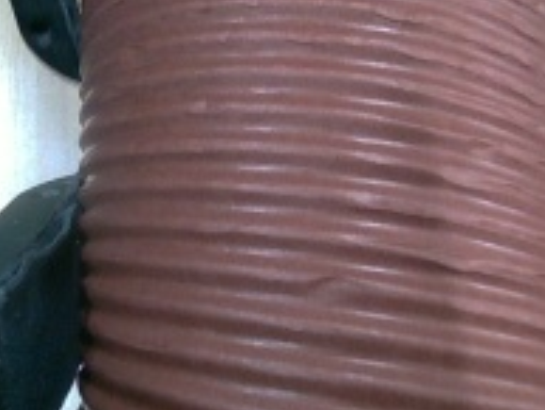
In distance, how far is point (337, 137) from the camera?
0.199ft

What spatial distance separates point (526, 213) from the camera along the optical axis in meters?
0.07

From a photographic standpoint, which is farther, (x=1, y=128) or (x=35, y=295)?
(x=1, y=128)

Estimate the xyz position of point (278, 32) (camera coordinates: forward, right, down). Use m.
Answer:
(0.063, 0.001, -0.018)

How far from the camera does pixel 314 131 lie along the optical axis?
61mm

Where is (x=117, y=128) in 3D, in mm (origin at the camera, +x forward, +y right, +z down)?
(72, -18, -9)

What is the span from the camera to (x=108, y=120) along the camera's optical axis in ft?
0.24

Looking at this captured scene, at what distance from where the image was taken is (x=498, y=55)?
0.07m

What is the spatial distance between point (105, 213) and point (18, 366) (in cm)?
1.9

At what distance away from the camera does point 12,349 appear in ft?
0.22

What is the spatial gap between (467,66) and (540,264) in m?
0.02

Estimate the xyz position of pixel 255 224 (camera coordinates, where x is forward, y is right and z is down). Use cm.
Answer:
(6.1, -0.2, 0.2)

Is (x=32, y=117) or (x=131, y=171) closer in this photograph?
(x=131, y=171)

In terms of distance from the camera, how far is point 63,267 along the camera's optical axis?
0.254 feet

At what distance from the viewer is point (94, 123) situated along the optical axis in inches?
3.02

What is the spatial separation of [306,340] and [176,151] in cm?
2.4

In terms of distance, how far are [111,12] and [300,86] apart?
28 millimetres

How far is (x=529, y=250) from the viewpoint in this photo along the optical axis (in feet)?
0.21

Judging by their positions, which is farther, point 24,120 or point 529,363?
point 24,120

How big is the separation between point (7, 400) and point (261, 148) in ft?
0.13

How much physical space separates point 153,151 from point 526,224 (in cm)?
4.1
